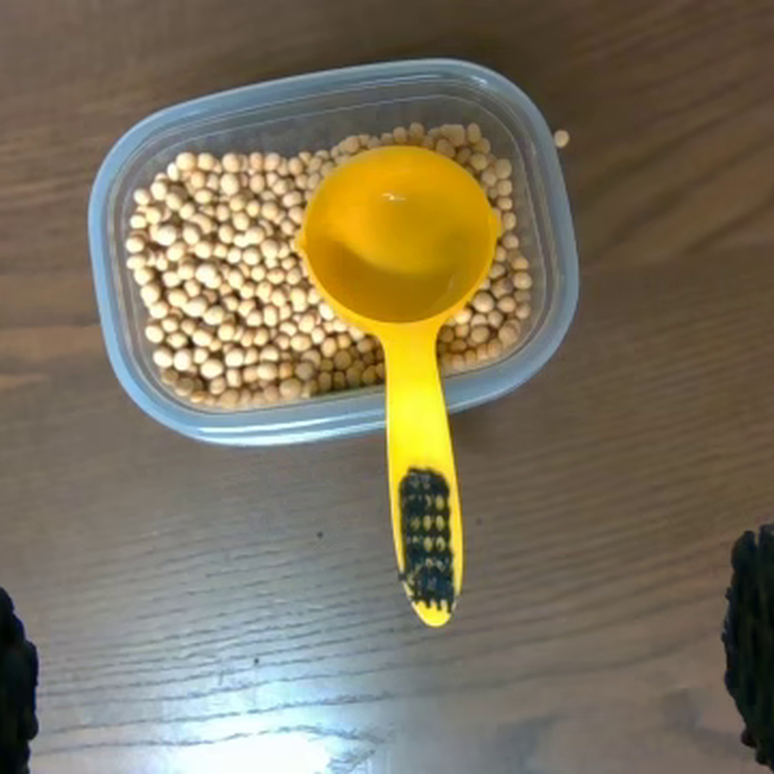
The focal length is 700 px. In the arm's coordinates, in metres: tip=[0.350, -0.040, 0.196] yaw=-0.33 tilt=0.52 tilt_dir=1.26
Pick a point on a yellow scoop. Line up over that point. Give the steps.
Yellow scoop: at (398, 226)
Spot straight below the gripper: (359, 509)
Offset right in the image: about 0.015 m
Offset up in the image: about 0.105 m
Image right, in the arm's axes = (cos(yaw), sin(yaw)) = (cos(-0.33), sin(-0.33)) = (0.946, -0.324)
Image up, in the arm's axes = (-sin(yaw), cos(yaw)) = (0.324, 0.946)
Move = offset right * image right + offset up * image up = 0.015 * (0.946, -0.324) + 0.105 * (0.324, 0.946) = (0.048, 0.094) m
New position = tip + move = (0.350, -0.040) + (0.048, 0.094) = (0.398, 0.054) m
Distance to move = sqrt(0.048^2 + 0.094^2) = 0.106 m
Lined up to begin with (within 0.02 m)? 0.106 >= 0.02, so no
